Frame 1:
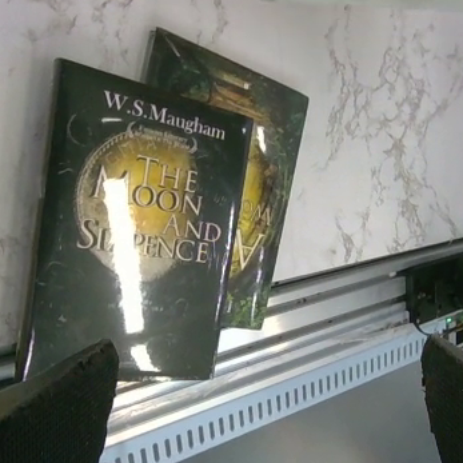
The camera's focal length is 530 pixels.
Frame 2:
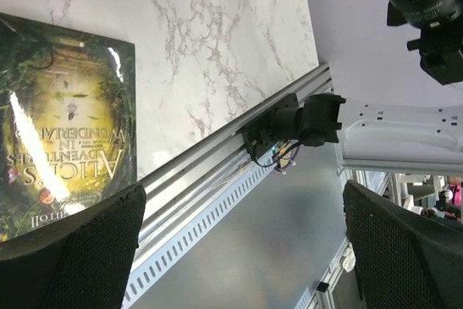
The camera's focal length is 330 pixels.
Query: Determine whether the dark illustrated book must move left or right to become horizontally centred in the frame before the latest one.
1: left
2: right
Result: 2
